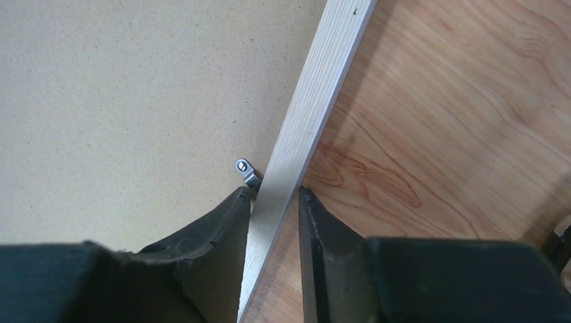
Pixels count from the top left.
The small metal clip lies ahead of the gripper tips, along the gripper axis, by 0.012 m.
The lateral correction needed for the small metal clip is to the left.
